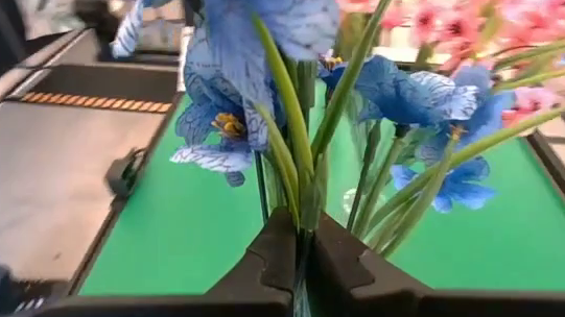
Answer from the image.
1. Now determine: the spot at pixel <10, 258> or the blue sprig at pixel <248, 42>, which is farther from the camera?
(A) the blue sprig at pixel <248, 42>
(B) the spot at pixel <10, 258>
(B)
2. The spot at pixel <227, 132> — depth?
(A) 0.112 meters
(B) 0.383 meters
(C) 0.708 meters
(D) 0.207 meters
(A)
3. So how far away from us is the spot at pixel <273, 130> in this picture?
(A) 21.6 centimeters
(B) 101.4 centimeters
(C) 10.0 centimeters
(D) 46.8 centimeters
(C)
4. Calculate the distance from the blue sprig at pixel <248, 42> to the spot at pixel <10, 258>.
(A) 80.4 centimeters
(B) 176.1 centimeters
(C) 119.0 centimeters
(B)
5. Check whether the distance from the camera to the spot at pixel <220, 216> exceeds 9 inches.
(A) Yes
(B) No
(A)
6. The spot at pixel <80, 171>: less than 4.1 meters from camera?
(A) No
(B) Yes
(B)
